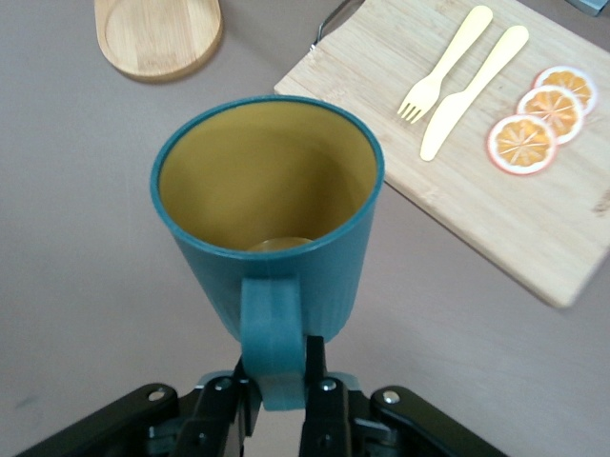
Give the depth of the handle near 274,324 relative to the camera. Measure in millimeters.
About 108 millimeters.
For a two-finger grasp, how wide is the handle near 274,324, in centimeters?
About 1.8 centimeters.
